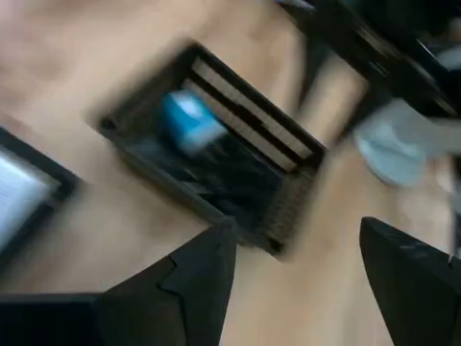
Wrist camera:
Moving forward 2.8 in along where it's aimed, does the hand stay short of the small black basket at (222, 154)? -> yes
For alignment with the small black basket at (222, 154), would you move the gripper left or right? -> left
